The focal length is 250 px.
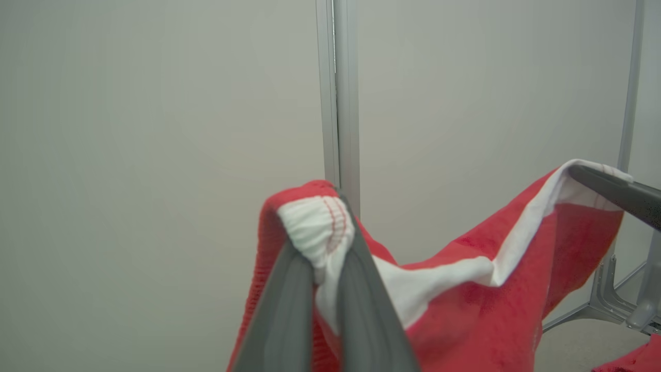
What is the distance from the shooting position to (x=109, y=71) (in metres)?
0.318

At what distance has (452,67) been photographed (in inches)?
19.65

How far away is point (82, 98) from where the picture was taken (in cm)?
31.1

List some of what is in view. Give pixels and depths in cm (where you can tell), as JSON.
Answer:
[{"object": "garment", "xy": [464, 320]}, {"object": "vertical aluminium post", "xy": [349, 103], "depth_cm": 44.8}]

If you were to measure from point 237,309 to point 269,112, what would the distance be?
331 mm

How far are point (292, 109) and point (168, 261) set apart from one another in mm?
301

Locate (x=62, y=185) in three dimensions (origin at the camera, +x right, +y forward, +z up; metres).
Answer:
(-0.351, 0.315, -0.011)

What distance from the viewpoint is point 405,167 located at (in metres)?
0.502

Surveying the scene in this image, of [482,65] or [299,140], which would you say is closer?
[299,140]

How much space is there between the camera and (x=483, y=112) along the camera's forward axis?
1.783 feet

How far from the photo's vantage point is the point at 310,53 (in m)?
0.409

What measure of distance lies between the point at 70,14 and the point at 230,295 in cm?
44.5

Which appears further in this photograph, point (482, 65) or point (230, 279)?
point (482, 65)

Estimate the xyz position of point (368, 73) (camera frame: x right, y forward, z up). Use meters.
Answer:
(0.068, 0.453, 0.186)

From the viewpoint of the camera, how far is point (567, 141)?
0.642m

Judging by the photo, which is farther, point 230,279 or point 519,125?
point 519,125

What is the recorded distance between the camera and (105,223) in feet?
1.110

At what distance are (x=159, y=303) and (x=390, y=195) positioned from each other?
429 millimetres
